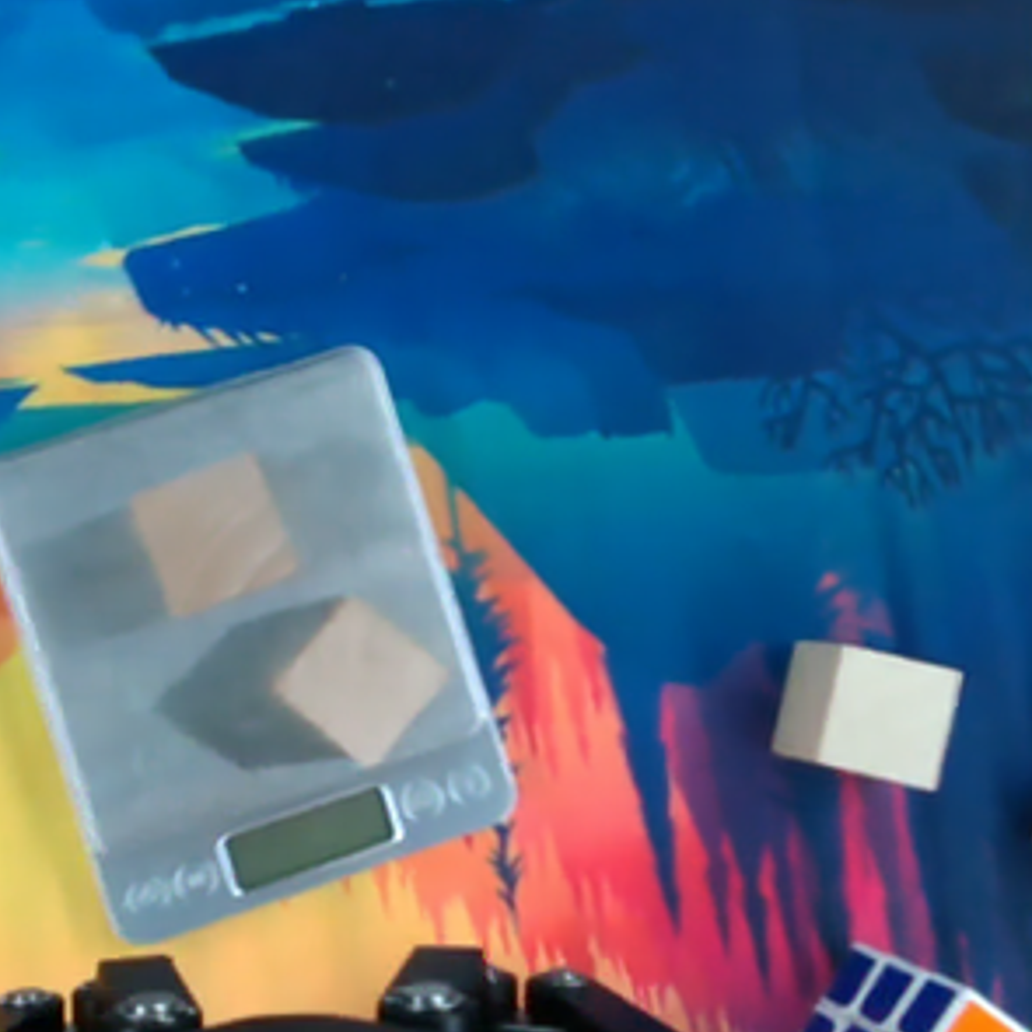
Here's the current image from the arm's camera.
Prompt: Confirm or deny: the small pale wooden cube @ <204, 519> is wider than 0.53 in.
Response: yes

